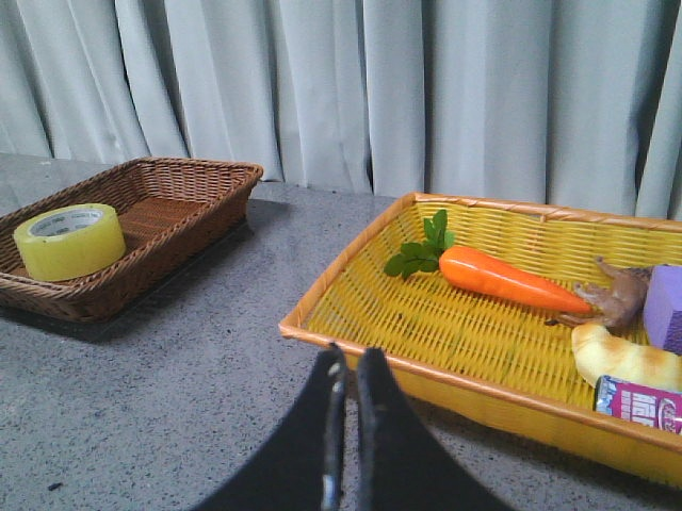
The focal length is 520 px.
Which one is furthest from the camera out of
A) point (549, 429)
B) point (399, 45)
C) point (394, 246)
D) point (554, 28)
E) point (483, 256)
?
point (399, 45)

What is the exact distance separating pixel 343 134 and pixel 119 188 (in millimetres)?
342

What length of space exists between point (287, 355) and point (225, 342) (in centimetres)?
6.5

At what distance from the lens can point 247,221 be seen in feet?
2.378

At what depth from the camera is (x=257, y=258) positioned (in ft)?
2.074

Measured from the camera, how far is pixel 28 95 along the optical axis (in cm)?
102.7

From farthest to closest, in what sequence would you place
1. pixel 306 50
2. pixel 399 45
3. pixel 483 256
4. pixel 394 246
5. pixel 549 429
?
pixel 306 50
pixel 399 45
pixel 394 246
pixel 483 256
pixel 549 429

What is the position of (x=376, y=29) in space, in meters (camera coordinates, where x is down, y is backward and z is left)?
(-0.265, -0.644, -0.039)

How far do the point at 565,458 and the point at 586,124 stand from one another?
41.8 centimetres

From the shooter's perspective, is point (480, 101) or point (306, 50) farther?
point (306, 50)

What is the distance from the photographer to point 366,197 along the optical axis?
768 millimetres

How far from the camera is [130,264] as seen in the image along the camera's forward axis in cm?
51.8

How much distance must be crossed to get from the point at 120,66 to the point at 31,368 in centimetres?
59.1

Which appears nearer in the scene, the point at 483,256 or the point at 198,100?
the point at 483,256

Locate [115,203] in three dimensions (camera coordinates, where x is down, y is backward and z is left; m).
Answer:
(-0.059, -0.769, 0.336)

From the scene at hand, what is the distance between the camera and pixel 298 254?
2.075ft

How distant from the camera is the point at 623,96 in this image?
1.932 ft

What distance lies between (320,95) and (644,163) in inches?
16.41

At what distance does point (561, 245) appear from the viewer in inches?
20.74

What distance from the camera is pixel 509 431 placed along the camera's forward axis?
35.9cm

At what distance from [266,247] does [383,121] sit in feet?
0.759

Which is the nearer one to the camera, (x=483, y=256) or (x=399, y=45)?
(x=483, y=256)

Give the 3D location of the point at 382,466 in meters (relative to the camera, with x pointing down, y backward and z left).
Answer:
(0.030, -0.071, -0.005)
